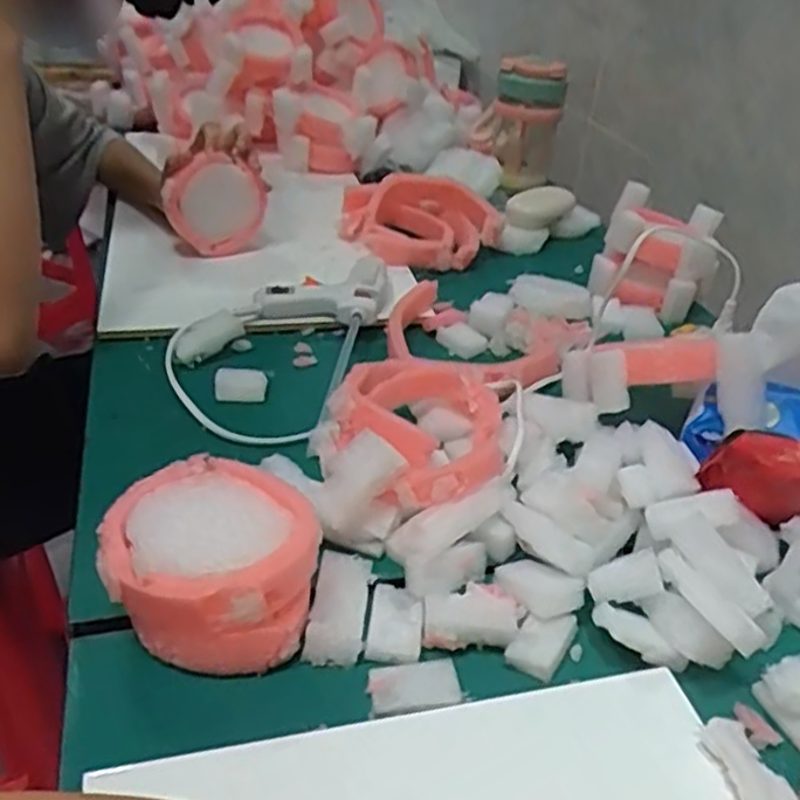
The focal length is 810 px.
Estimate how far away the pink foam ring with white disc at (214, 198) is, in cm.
81.0
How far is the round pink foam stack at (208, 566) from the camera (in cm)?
44.5
